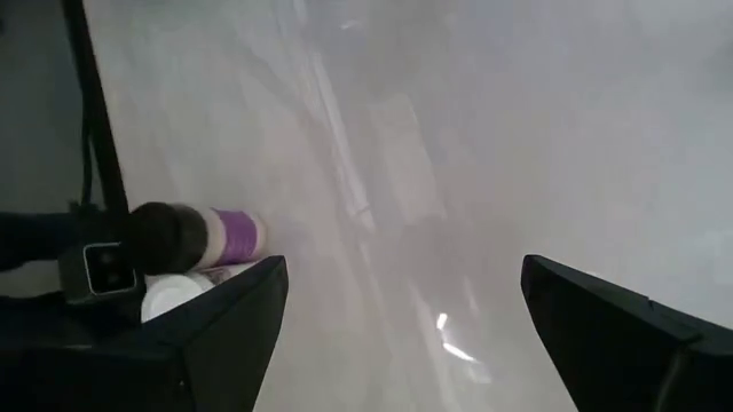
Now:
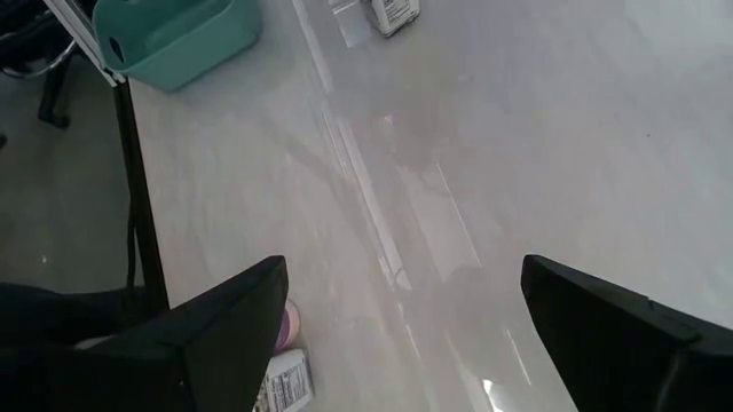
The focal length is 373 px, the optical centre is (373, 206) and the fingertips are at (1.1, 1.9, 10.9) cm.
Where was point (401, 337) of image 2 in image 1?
[363, 274]
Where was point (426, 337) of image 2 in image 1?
[389, 278]
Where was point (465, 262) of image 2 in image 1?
[432, 211]
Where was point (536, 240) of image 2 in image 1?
[503, 188]
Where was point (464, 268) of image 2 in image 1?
[431, 217]
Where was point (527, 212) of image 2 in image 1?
[496, 159]
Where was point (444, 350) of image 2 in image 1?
[406, 292]
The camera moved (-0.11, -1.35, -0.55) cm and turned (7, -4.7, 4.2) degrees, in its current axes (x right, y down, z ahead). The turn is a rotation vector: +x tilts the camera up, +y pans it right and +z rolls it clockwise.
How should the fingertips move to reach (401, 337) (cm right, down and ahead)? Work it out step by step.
Match in image 1: (363, 274)
Lens distortion: small
Corrected for the turn = (363, 274) rotated by (-7, 4.7, -4.2) degrees = (401, 322)
Disparity in y = 322 - 337 = -15 px
Pixels from centre = 322 - 206 = 116 px
Depth = (focal length * move down - pixels from centre * move ahead) / disparity = (373 * (-1.35) - 116 * (-0.55)) / (-15) = (-503.55 - (-63.8)) / (-15) = -439.75 / (-15) = 29.3 cm
Right of the camera = (x - centre x) * depth / focal length = (401 - 373) * 29.3 / 373 = 2.2 cm
Down from the camera = (y - centre y) * depth / focal length = (337 - 206) * 29.3 / 373 = 10.3 cm
From the fingertips = (right, down, depth) - fingertips = (2.2, 10.3, 29.3) - (1.1, 1.9, 10.9) = (1.1, 8.4, 18.4) cm
Between the fingers? no
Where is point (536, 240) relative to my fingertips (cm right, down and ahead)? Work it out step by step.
Match in image 1: (503, 188)
Lens distortion: small
Corrected for the turn = (503, 188) rotated by (-7, 4.7, -4.2) degrees = (538, 223)
Disparity in y = 223 - 240 = -17 px
Pixels from centre = 223 - 206 = 17 px
Depth = (focal length * move down - pixels from centre * move ahead) / disparity = (373 * (-1.35) - 17 * (-0.55)) / (-17) = (-503.55 - (-9.35)) / (-17) = -494.2 / (-17) = 29.1 cm
Right of the camera = (x - centre x) * depth / focal length = (536 - 373) * 29.1 / 373 = 12.7 cm
Down from the camera = (y - centre y) * depth / focal length = (240 - 206) * 29.1 / 373 = 2.7 cm
From the fingertips = (right, down, depth) - fingertips = (12.7, 2.7, 29.1) - (1.1, 1.9, 10.9) = (11.6, 0.8, 18.2) cm
Between the fingers? no
